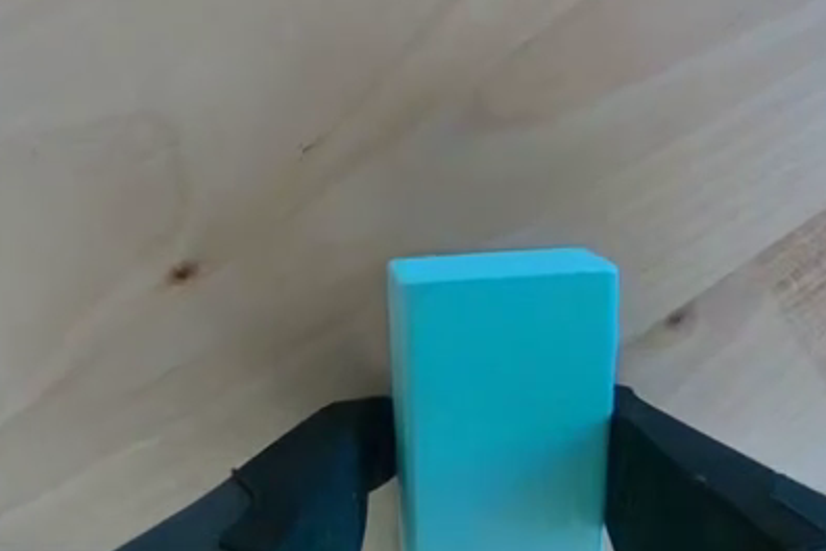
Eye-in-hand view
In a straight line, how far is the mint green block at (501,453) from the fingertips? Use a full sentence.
The separation between the fingertips and the mint green block at (501,453) measures 21 millimetres.
